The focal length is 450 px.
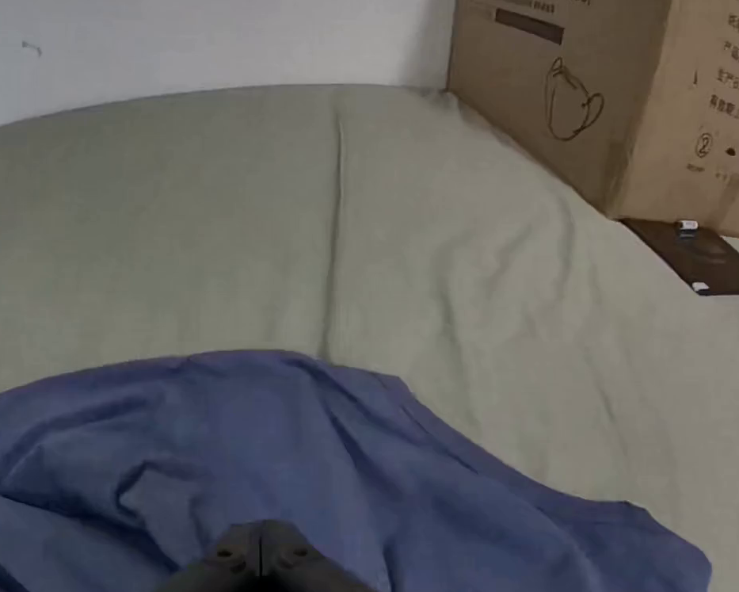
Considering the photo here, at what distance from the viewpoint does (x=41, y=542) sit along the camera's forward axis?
161 millimetres

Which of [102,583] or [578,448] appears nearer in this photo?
[102,583]

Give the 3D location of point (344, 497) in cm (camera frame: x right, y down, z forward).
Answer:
(-0.9, 10.3, 21.8)

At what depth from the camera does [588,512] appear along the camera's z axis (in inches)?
9.57

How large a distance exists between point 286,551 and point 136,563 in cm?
14.7

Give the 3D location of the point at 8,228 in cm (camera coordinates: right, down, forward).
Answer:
(-41.1, -9.2, 40.3)

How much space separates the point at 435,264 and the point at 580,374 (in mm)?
163

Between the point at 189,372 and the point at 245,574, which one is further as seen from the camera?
the point at 189,372

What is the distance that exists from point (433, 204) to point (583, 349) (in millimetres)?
239

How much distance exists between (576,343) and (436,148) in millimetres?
401

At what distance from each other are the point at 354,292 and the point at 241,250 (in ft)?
0.377

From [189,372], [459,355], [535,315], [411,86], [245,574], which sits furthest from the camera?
[411,86]

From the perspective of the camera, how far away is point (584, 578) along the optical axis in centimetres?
20.1

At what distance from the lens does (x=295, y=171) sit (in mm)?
545

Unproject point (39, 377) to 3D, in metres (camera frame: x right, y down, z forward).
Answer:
(-0.235, 0.056, 0.259)

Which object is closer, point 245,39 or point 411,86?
point 245,39

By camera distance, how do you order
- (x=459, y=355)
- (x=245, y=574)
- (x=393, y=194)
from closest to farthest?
(x=245, y=574)
(x=459, y=355)
(x=393, y=194)

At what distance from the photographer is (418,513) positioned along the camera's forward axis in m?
0.224

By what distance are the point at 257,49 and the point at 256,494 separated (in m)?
0.930

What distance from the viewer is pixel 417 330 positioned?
349 millimetres

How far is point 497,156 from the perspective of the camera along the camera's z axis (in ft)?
2.241

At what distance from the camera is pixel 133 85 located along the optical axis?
822 millimetres

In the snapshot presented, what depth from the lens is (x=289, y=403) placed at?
26.0cm
